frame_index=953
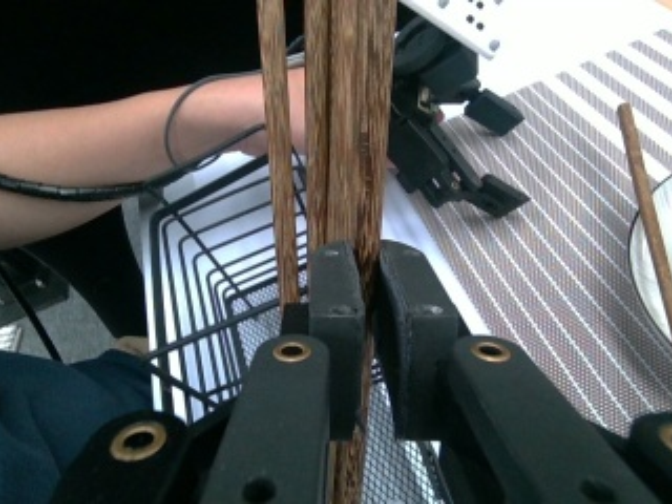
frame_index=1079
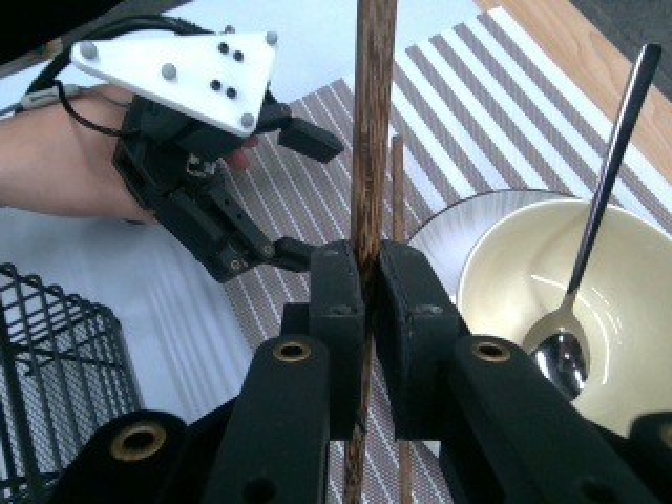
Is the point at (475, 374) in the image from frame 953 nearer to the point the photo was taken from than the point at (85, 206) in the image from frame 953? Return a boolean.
True
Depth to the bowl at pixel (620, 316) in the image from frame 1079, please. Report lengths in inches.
10.1
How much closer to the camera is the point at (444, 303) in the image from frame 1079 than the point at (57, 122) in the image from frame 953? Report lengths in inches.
9.1
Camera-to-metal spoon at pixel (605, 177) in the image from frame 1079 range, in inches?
8.8
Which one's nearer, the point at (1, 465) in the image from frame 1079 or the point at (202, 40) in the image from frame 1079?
point at (202, 40) in the image from frame 1079
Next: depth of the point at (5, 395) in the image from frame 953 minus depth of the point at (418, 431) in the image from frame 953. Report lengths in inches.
7.8
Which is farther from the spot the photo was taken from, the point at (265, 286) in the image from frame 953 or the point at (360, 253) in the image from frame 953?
point at (265, 286) in the image from frame 953
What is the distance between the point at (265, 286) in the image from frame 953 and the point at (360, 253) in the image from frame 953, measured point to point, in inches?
8.7
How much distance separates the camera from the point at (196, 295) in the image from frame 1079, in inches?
12.2
